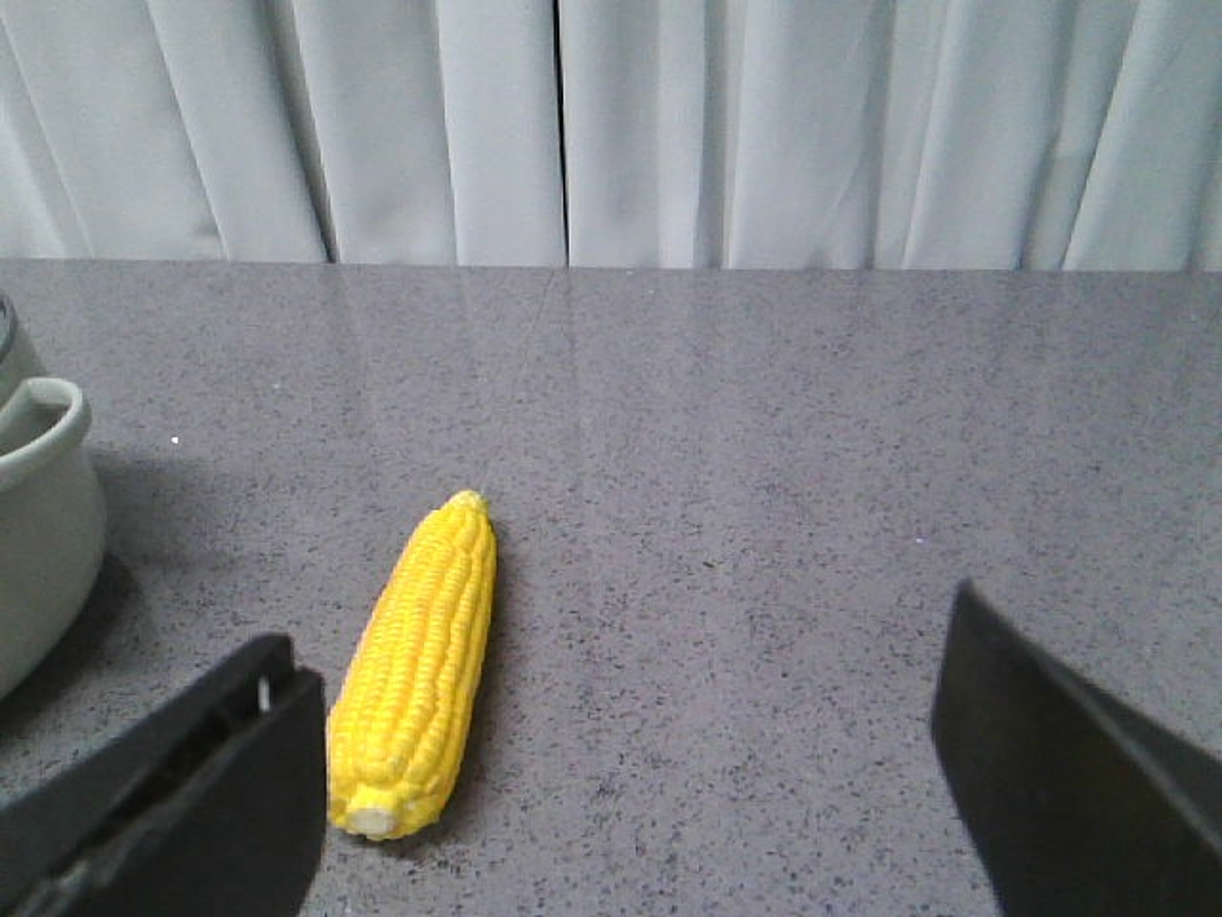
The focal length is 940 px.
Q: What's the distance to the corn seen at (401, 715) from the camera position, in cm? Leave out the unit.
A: 32.8
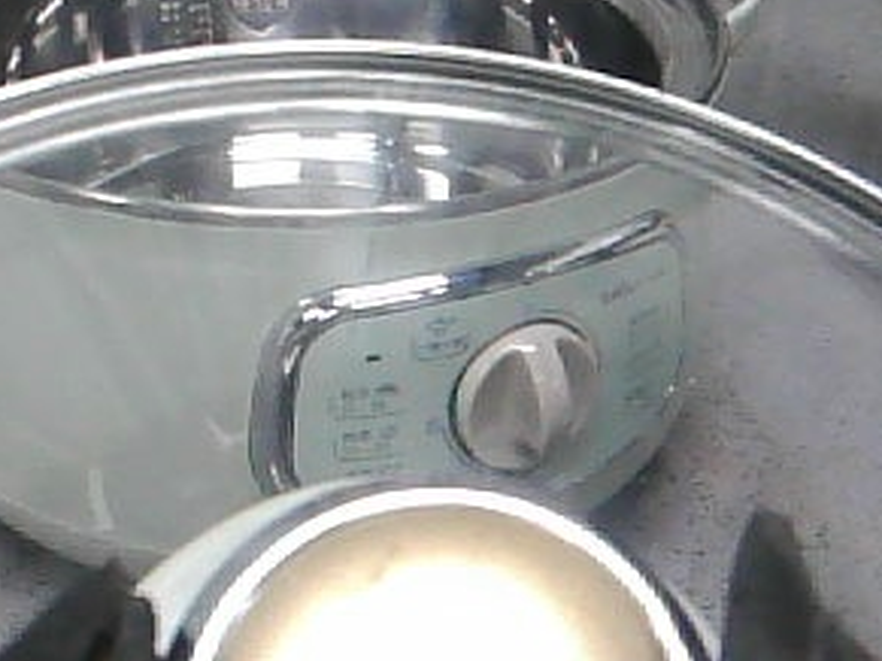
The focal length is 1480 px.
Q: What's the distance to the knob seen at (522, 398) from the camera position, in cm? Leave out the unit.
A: 35.7
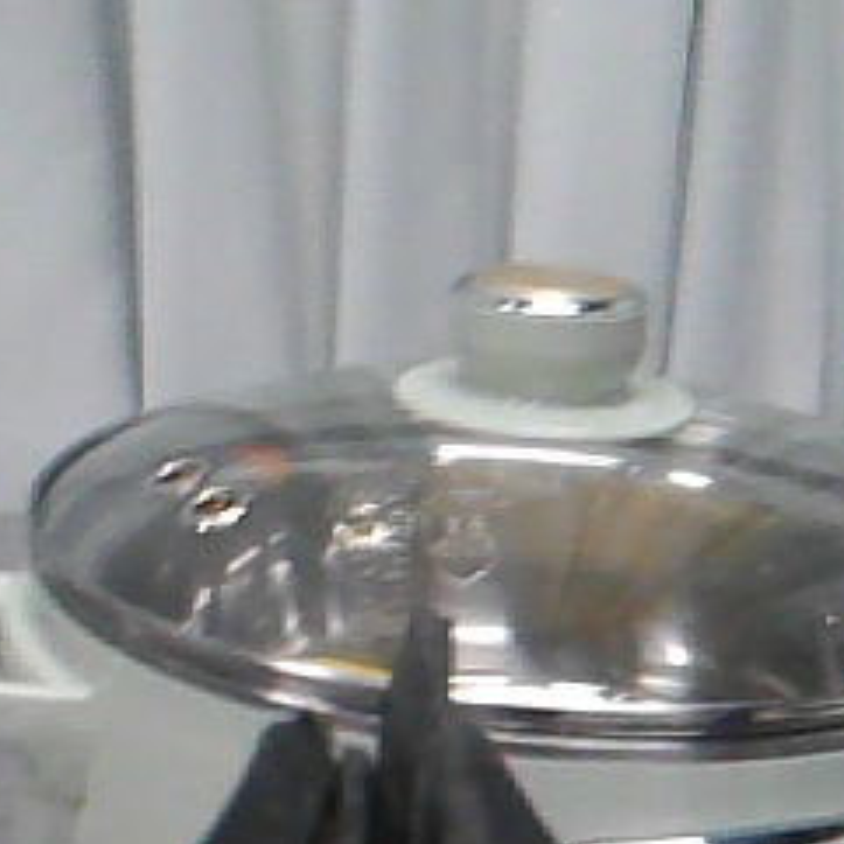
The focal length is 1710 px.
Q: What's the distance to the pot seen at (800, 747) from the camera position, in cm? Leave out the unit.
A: 30.7
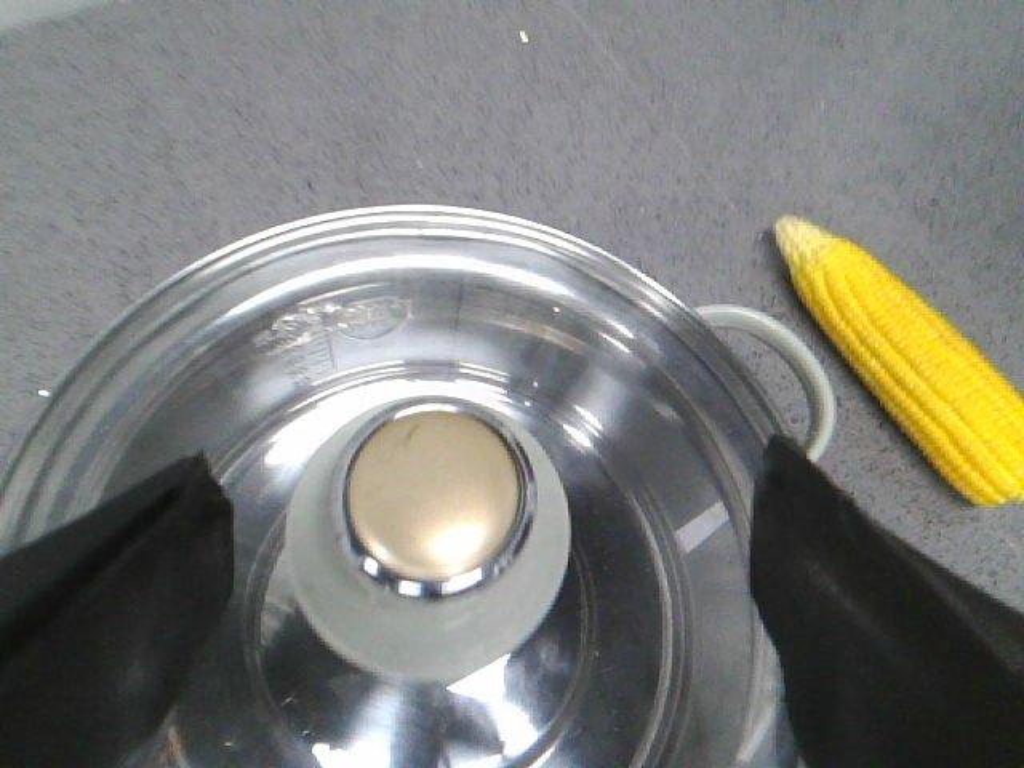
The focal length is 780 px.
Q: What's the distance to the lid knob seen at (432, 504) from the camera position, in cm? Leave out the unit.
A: 16.7
